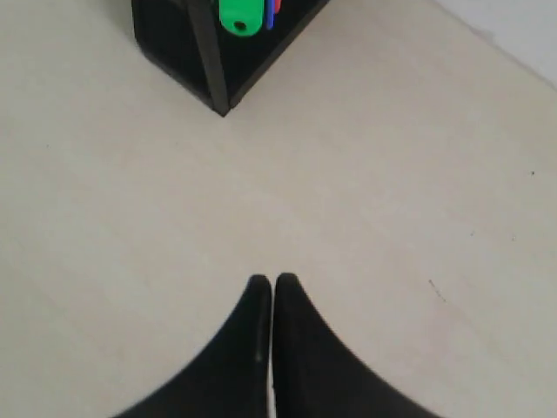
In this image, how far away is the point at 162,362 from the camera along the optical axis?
0.357 metres

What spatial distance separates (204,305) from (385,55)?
29.6 centimetres

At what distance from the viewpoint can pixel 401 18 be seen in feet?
1.455

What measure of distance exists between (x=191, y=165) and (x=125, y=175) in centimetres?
5.9

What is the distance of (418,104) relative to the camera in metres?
0.419

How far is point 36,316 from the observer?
0.363m

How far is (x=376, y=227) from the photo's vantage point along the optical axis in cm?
38.9

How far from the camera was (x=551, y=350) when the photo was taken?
366mm

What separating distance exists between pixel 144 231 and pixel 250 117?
0.471ft

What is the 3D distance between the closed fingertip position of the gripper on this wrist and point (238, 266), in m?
0.261

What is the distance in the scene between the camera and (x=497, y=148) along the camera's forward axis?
16.12 inches

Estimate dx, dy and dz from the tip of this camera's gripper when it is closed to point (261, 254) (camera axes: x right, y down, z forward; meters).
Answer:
(-0.014, 0.024, 0.260)

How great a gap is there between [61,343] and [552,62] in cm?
50.3

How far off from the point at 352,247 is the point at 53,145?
289 mm

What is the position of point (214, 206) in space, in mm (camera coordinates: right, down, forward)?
(-57, 14, 389)

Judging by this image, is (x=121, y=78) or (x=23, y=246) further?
(x=121, y=78)

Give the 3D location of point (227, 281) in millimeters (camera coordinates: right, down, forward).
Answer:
(-43, 79, 374)

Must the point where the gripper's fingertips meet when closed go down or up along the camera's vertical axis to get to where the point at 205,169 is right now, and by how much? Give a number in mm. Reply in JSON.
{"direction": "up", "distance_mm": 52}

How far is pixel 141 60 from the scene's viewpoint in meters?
0.422

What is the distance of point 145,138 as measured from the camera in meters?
0.402

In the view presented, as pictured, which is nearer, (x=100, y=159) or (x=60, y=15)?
(x=100, y=159)

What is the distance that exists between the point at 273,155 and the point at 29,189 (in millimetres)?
222

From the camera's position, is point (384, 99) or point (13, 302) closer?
point (13, 302)

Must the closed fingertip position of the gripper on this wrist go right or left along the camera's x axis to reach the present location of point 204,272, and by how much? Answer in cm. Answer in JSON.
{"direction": "left", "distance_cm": 6.3}

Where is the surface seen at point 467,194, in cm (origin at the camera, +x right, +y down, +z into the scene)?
(17.5, 0.3, 39.8)
